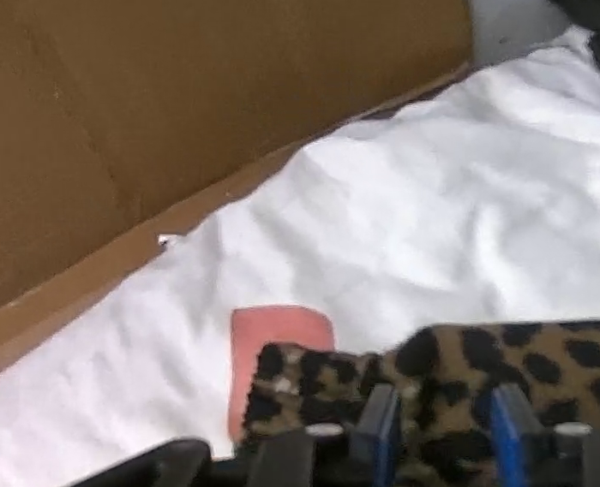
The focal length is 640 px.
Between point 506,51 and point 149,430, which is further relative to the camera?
point 506,51

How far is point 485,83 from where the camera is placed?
295 millimetres

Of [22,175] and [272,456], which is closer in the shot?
[272,456]

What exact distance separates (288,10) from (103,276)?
0.161 metres

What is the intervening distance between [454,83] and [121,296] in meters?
0.207

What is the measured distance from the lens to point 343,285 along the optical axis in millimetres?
242

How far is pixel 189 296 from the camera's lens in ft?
0.854

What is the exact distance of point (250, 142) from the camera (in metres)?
0.324

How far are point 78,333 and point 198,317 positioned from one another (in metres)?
0.062

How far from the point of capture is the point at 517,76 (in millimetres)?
291

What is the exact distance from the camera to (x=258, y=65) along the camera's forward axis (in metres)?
0.299

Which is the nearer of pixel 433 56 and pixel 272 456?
pixel 272 456

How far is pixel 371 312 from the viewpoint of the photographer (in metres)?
0.231

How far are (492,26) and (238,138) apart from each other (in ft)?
0.495

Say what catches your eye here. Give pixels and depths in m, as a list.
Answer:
- white bedding (451,205): 0.245 m

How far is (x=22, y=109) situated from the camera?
0.274m

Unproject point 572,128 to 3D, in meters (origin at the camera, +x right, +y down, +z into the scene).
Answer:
(0.117, -0.051, 0.253)

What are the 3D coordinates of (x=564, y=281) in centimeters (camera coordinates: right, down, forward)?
(9.4, 1.4, 21.1)
